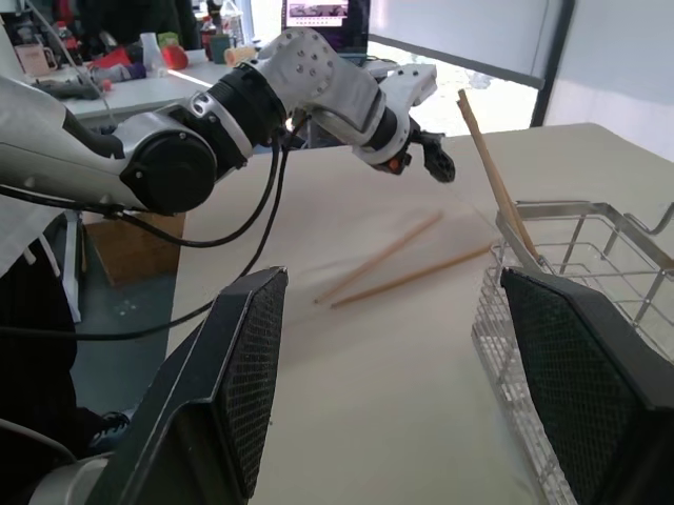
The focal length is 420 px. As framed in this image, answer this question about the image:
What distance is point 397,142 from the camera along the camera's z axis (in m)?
0.441

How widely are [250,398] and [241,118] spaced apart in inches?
11.22

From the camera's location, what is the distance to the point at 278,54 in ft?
1.085

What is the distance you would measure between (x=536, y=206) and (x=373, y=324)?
180mm

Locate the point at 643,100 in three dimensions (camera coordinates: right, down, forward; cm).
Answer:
(66.4, -32.3, 87.2)

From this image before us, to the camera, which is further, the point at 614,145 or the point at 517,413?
the point at 614,145

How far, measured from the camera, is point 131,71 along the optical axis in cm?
139.8

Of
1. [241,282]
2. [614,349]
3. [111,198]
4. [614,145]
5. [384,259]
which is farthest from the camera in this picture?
[614,145]

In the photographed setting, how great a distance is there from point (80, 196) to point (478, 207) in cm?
46.9

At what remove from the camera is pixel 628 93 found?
0.899 m

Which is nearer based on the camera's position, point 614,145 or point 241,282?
point 241,282

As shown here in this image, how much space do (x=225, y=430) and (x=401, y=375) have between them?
30.6 cm

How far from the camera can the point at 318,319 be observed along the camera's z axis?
1.318 ft

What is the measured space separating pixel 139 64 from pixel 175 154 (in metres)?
1.366

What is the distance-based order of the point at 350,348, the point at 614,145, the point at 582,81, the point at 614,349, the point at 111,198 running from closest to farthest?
the point at 614,349
the point at 111,198
the point at 350,348
the point at 614,145
the point at 582,81

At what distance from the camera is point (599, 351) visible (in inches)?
2.54

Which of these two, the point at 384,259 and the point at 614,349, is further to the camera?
the point at 384,259

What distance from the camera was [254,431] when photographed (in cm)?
7.2

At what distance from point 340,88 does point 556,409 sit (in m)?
0.347

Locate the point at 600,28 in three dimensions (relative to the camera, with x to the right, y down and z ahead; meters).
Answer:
(0.609, -0.505, 0.928)

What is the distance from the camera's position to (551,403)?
0.078 m

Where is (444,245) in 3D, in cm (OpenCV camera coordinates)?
(13.6, -0.8, 49.7)

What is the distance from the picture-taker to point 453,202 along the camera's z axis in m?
0.578
